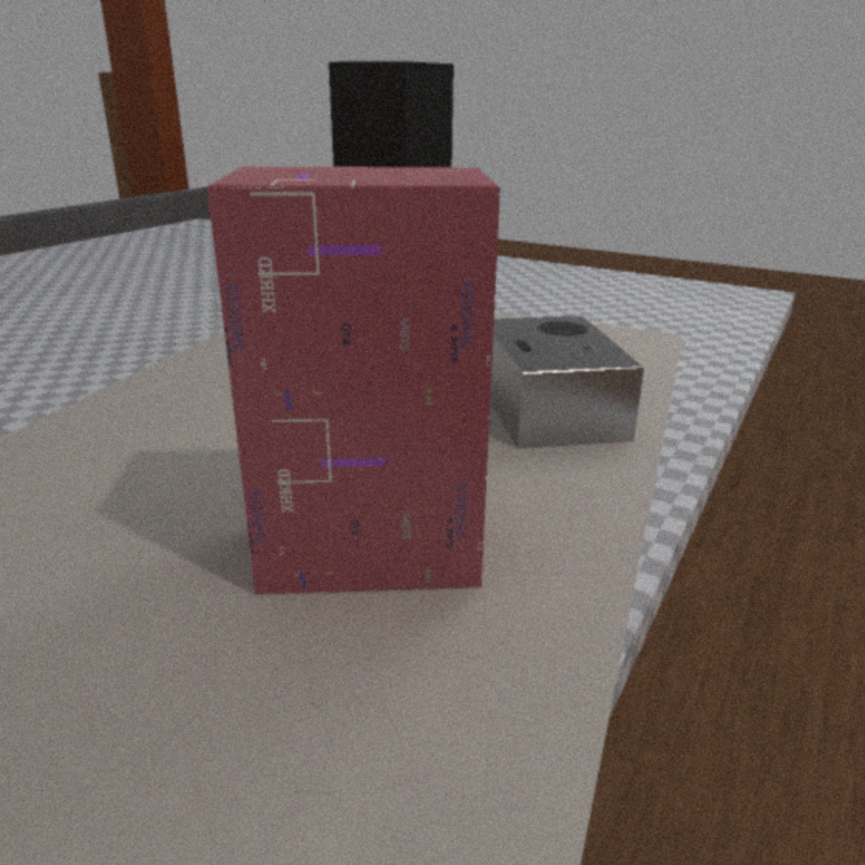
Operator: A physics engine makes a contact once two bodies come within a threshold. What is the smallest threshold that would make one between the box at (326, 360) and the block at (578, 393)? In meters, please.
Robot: 0.09
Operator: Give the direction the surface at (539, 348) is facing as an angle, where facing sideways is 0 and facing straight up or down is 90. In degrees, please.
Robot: 89
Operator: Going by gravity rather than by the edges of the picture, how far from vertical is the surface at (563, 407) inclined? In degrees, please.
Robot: 0
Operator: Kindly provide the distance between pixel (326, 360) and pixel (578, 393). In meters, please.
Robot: 0.23
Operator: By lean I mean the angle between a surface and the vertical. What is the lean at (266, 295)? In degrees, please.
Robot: 0
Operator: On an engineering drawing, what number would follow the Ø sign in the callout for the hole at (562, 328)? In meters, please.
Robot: 0.04
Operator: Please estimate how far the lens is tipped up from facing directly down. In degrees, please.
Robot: 64
